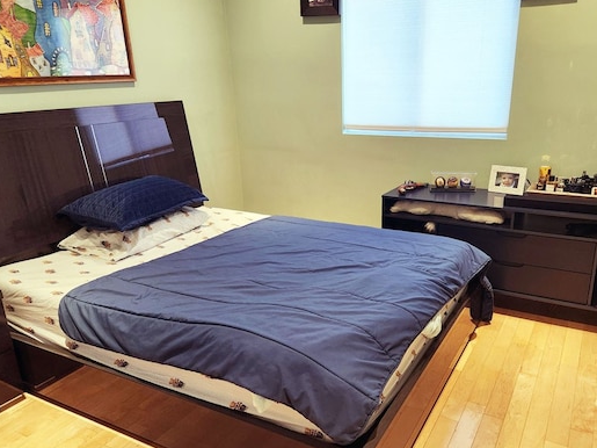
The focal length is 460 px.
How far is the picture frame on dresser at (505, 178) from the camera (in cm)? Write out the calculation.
Opposite edges: (489, 178), (526, 181)
Actual span ≈ 24.3 cm
Span in pixels = √((526 - 489)² + (181 - 178)²) = 37 px
Distance from the camera = focal length · actual span / span in pixels = 460 · 24.3 / 37 = 302.1 cm
